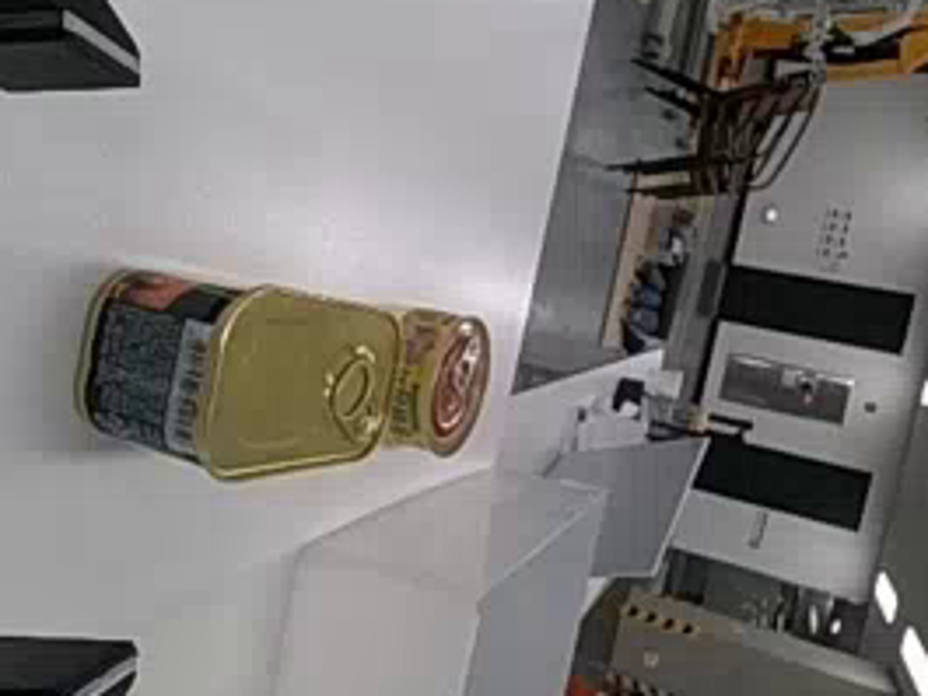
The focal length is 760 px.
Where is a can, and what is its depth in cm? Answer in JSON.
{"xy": [232, 375], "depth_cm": 22.5}
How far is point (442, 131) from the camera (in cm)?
42.6
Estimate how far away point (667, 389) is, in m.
1.841
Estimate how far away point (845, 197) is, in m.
8.321
